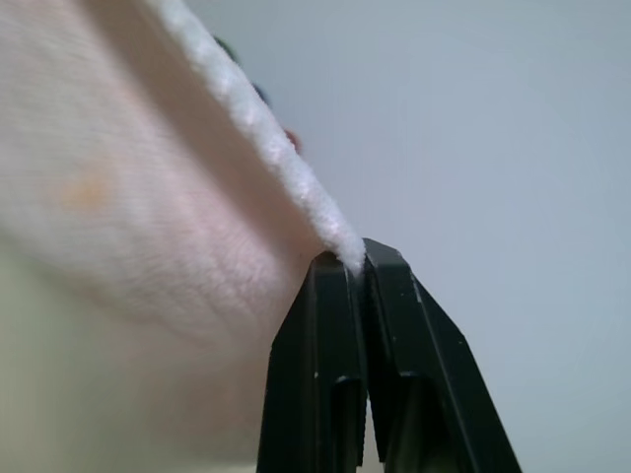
- straight-line distance the surface at (225, 81) to the white edging at (260, 129): 0.012 m
- farther target (the white edging at (260, 129), the surface at (209, 208)): The surface at (209, 208)
- estimated 3D distance, the surface at (239, 78) to the surface at (27, 24): 0.054 m
- which nearer the surface at (107, 256) or the surface at (225, 81): The surface at (225, 81)
- line length the surface at (107, 256) to the surface at (393, 319): 0.082 m
- the surface at (27, 24) depth from viewpoint: 0.086 m
- the surface at (239, 78) depth (from camera): 0.074 m
